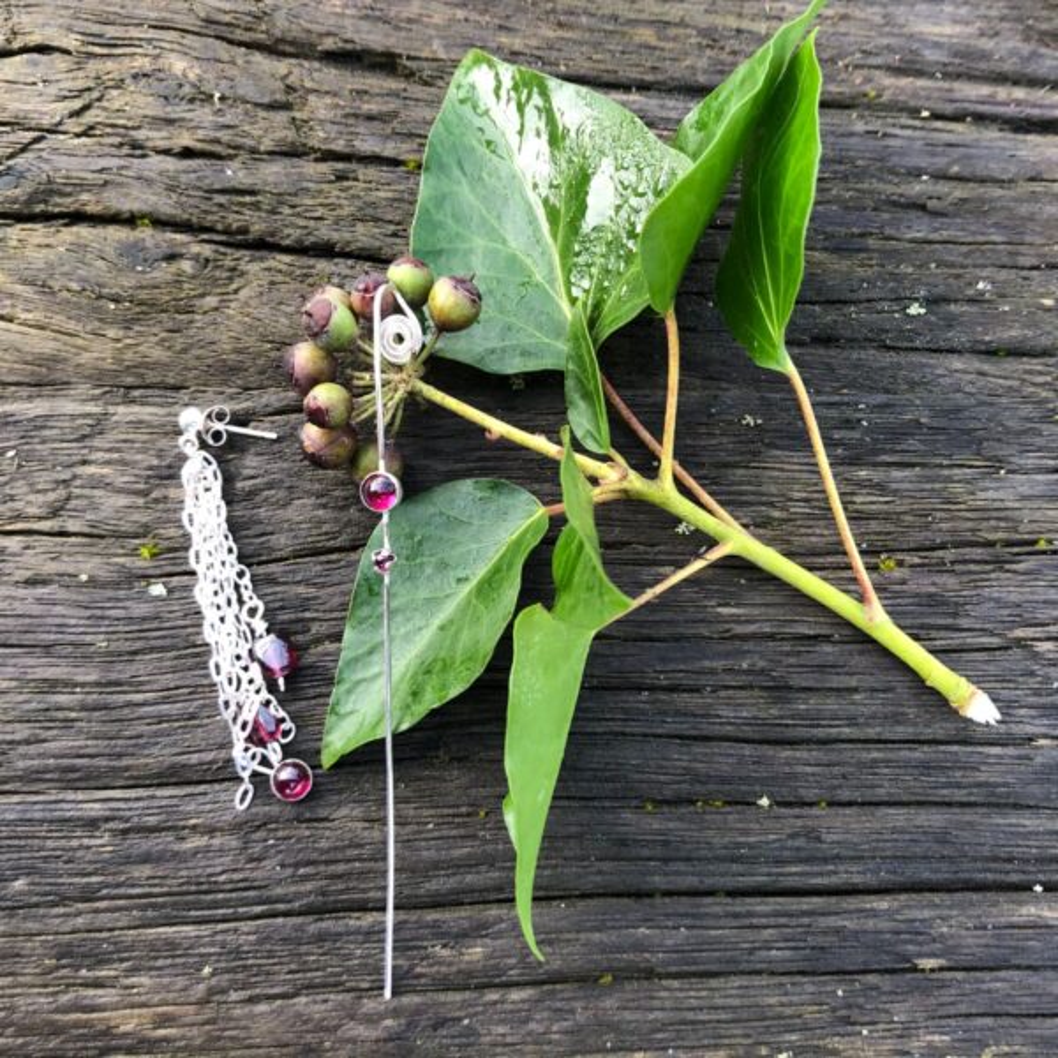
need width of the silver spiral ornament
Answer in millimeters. approx. 7 millimeters
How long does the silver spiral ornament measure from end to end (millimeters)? approx. 12 millimeters
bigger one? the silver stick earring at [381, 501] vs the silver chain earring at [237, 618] the silver stick earring
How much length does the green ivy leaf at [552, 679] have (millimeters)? approx. 72 millimeters
